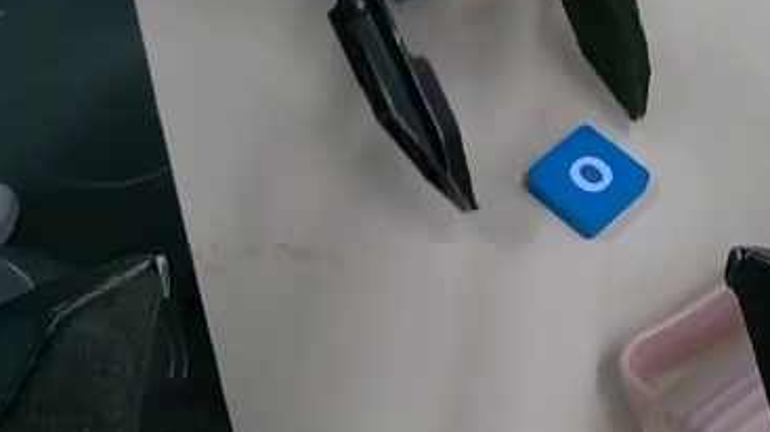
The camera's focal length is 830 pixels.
estimated width of the small blue tile at (584, 179) ... 1.2 in
measured depth of the small blue tile at (584, 179) ... 11.0 in
